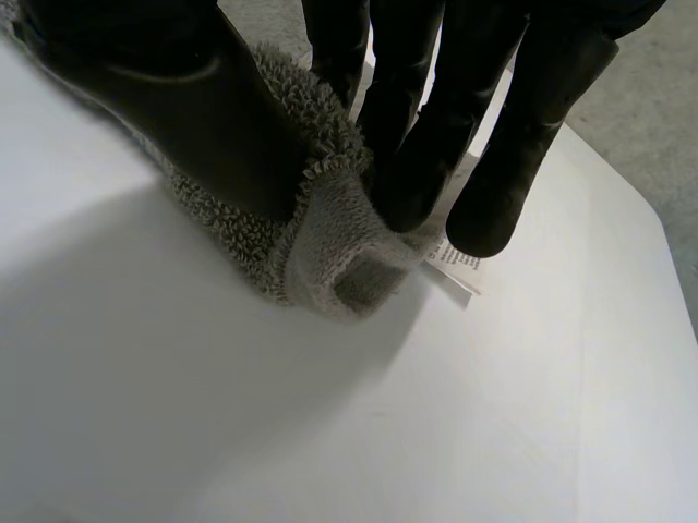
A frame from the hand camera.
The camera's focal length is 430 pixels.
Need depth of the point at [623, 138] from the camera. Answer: In camera coordinates, the point at [623, 138] has a depth of 0.559 meters.
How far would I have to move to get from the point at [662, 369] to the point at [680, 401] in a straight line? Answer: The real-world distance between the point at [662, 369] and the point at [680, 401] is approximately 0.020 meters.
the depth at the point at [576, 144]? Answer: The image puts the point at [576, 144] at a depth of 0.542 meters.
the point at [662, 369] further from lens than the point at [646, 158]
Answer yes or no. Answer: no
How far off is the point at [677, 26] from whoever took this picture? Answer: The point at [677, 26] sits 0.486 meters from the camera.
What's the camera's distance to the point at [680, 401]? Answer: The range from the camera to the point at [680, 401] is 0.268 meters.
